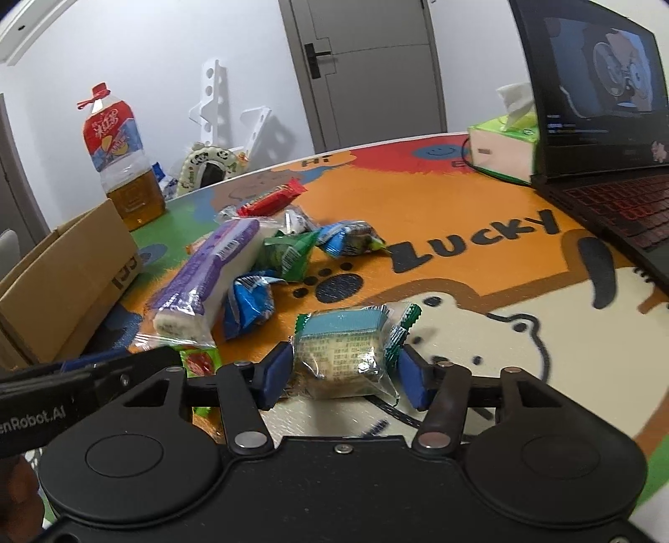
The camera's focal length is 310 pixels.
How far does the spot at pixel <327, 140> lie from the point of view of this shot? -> ~184.3 cm.
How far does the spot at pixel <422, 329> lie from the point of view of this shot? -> ~18.4 cm.
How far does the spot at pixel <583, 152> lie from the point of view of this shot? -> ~25.4 cm.
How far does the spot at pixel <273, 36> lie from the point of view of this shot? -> ~141.7 cm.
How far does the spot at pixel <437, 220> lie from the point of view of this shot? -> ~28.5 cm.
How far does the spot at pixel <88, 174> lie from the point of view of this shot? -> ~172.0 cm.
